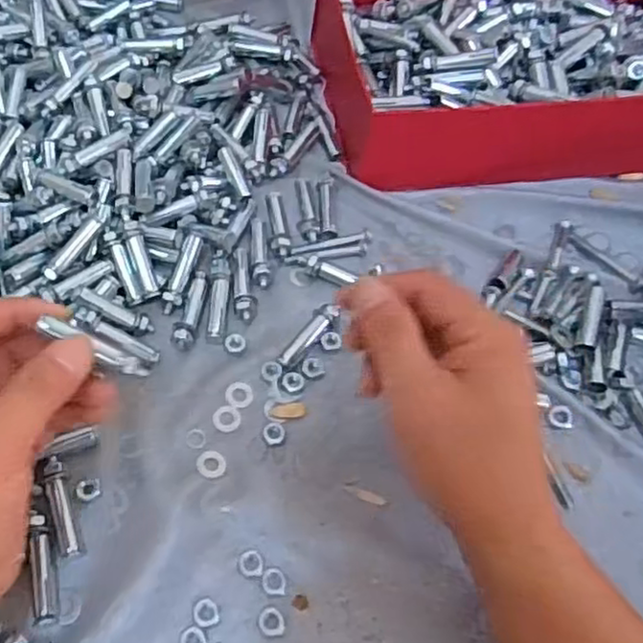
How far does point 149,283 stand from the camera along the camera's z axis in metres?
0.421

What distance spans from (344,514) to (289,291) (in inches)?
5.73

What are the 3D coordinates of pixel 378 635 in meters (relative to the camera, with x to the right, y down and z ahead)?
(0.023, 0.153, 0.356)

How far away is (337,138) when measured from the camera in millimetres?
523

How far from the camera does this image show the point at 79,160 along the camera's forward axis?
43.3cm

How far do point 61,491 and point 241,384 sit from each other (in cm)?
12.0

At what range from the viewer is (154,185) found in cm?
43.4

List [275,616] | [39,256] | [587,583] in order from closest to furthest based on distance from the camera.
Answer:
[587,583] → [275,616] → [39,256]

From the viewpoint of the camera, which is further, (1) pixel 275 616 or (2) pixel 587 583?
(1) pixel 275 616

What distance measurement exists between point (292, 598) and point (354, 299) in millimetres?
154

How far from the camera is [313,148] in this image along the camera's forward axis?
1.695ft

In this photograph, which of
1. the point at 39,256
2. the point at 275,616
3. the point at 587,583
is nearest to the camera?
the point at 587,583

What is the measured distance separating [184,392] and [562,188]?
31.4 centimetres

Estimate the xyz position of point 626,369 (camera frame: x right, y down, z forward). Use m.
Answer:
(0.177, 0.026, 0.449)

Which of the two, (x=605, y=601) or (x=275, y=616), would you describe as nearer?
(x=605, y=601)

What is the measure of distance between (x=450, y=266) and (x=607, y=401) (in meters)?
0.123

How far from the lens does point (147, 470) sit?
37.4 cm

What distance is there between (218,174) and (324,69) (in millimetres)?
148

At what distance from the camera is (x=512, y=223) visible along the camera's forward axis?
1.662ft

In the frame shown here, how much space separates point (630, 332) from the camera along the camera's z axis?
0.462 metres

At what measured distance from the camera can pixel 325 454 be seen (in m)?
0.397

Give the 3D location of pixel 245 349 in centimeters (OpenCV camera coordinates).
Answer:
(-5.1, 1.5, 42.3)
